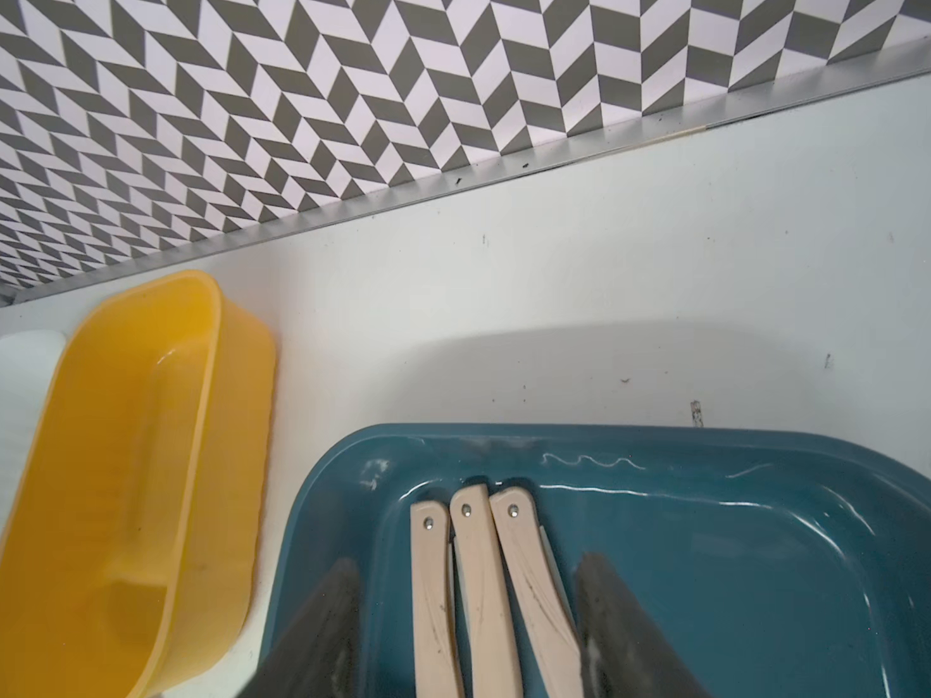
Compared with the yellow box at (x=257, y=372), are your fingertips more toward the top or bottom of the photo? bottom
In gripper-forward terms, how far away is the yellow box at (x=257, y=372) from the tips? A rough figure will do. about 0.19 metres
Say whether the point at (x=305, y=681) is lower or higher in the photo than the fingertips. lower
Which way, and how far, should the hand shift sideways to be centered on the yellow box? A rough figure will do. left: 0.12 metres
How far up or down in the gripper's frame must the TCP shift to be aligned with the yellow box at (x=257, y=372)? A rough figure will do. down: 0.07 metres
